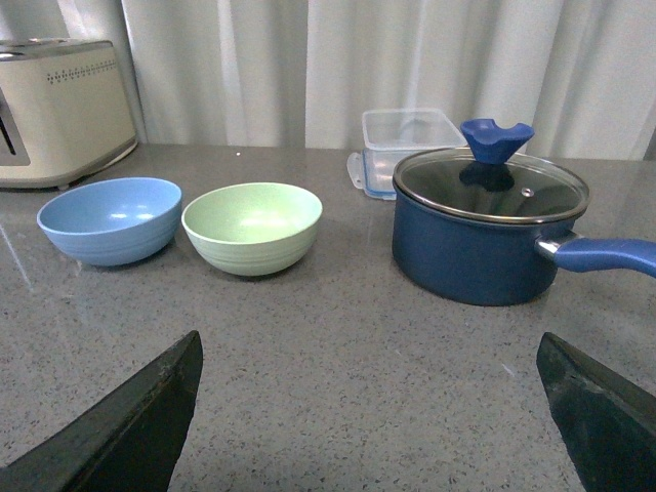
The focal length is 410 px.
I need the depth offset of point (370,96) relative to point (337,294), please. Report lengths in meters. Along the optical axis, point (370,96) lies beyond point (337,294) by 0.336 meters.
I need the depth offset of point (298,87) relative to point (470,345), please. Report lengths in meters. Along the optical axis, point (298,87) lies beyond point (470,345) by 0.395 meters.
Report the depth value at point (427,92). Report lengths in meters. From the viewpoint of this photo, point (427,92) is 0.671 meters away.
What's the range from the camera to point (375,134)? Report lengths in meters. Point (375,134) is at a depth of 0.711 meters.
